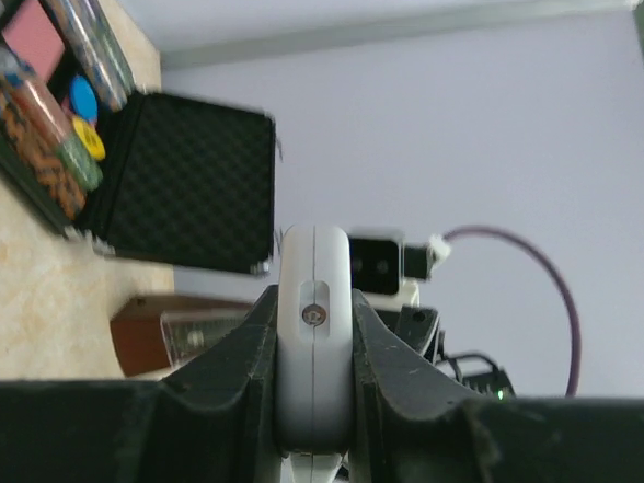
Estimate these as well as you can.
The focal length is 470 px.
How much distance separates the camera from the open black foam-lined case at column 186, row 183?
62.7 centimeters.
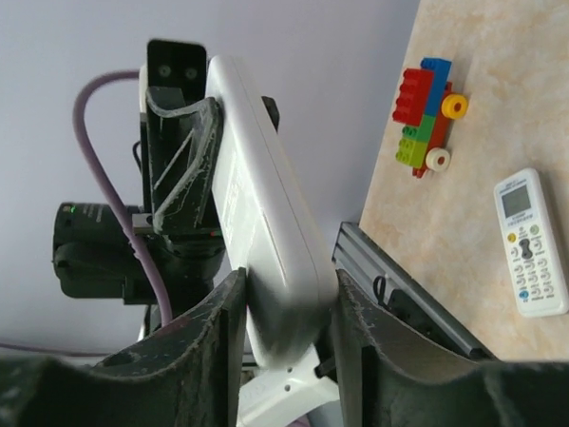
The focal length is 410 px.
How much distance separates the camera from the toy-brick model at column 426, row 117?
48.0 centimeters.
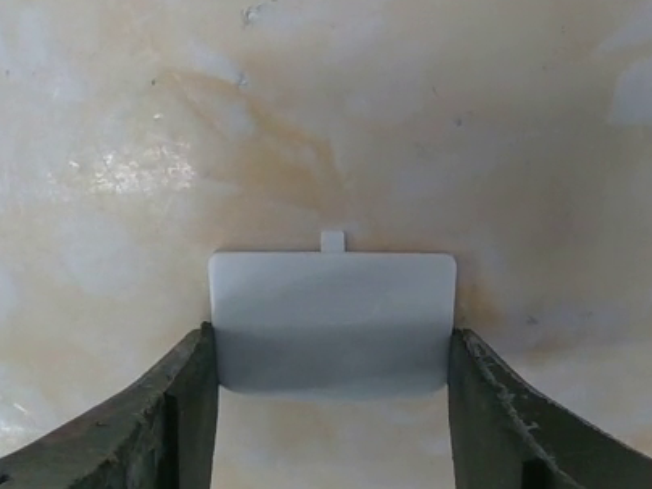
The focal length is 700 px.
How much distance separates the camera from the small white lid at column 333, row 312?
14.5 centimeters.
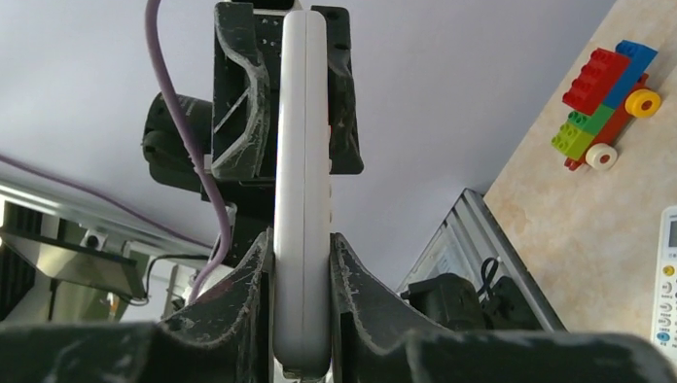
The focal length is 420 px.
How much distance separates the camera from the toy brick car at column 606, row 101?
44.5 centimeters.
